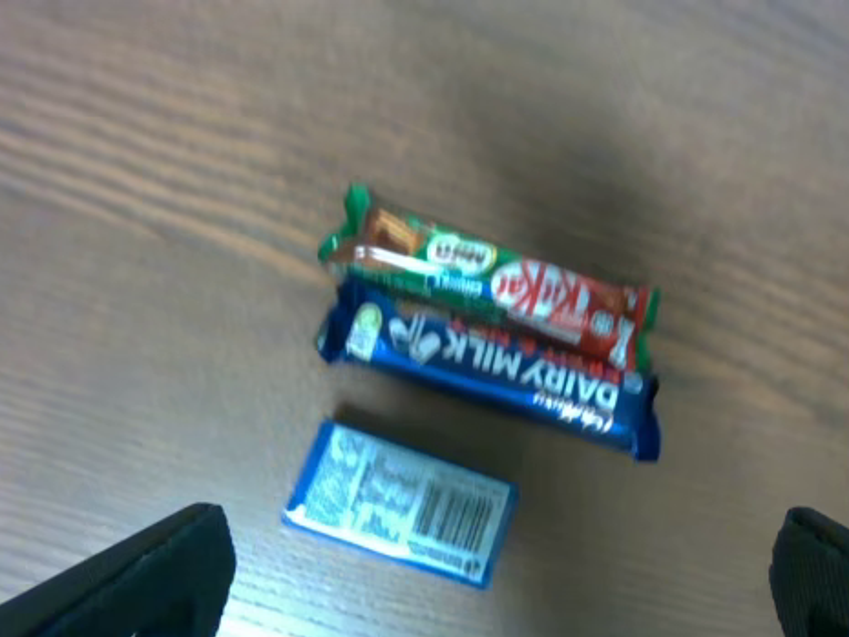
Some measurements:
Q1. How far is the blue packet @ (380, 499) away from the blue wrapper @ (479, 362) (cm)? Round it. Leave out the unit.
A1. 6

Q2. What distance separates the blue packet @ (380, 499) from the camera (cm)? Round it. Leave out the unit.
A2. 21

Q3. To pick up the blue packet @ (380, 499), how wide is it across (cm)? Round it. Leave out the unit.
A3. 4

